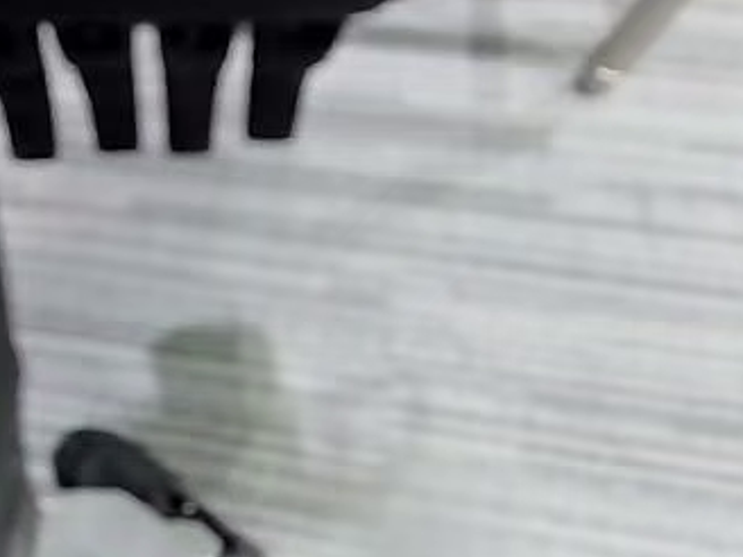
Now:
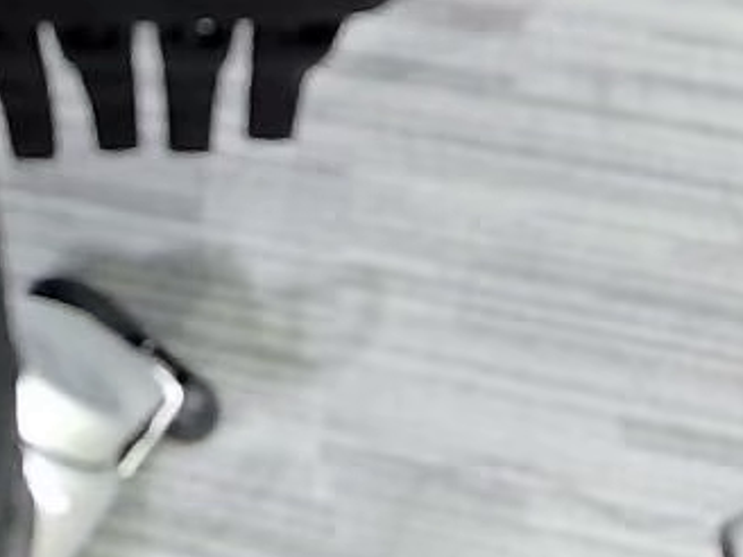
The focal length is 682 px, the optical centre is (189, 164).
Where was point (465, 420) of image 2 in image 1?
out of view
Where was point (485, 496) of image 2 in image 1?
out of view
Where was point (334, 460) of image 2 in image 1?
out of view
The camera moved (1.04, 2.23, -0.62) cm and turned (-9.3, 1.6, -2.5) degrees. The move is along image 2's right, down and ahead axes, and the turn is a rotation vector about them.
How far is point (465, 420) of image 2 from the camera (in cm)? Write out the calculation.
In image 1: out of view, so can't triangulate
Depth by eye ≈ 57.8 cm
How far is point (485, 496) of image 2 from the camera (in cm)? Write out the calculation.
In image 1: out of view, so can't triangulate
Depth by eye ≈ 56.4 cm
